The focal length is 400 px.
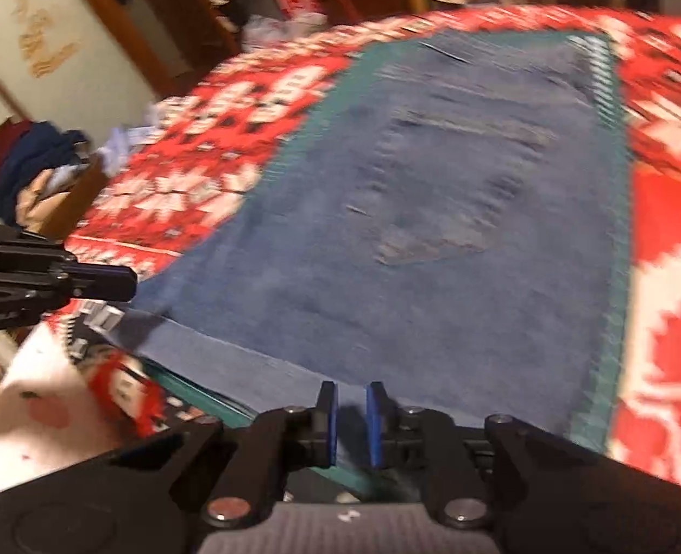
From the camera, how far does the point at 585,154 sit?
0.738 ft

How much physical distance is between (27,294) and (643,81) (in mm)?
468

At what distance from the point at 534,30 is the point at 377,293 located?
0.370 m

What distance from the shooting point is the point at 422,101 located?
327 mm

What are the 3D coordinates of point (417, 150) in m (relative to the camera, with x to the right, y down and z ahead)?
(0.056, -0.094, 0.288)

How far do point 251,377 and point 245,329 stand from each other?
56mm

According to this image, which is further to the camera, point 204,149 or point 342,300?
point 204,149

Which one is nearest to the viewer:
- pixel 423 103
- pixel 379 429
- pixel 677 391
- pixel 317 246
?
pixel 379 429

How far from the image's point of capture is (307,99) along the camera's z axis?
417 mm

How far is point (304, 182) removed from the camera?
1.046 ft

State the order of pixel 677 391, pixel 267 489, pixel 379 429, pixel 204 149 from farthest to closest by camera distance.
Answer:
pixel 204 149 > pixel 677 391 > pixel 379 429 > pixel 267 489

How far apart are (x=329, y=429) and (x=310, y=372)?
9.8cm

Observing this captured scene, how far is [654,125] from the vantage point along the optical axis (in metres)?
0.218

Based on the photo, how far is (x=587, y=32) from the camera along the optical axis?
32.3 cm

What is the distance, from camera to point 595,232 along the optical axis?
191mm

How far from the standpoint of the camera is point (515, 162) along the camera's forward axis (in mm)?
244

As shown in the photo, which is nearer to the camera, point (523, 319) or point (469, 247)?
point (523, 319)

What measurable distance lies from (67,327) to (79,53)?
202.2cm

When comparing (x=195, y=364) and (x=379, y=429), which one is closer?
(x=379, y=429)

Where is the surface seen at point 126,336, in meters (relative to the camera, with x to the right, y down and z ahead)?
(-0.162, 0.043, 0.275)

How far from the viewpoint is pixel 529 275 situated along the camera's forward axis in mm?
195

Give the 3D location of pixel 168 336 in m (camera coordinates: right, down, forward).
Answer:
(-0.118, 0.039, 0.258)

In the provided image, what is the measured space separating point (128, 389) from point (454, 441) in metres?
0.267
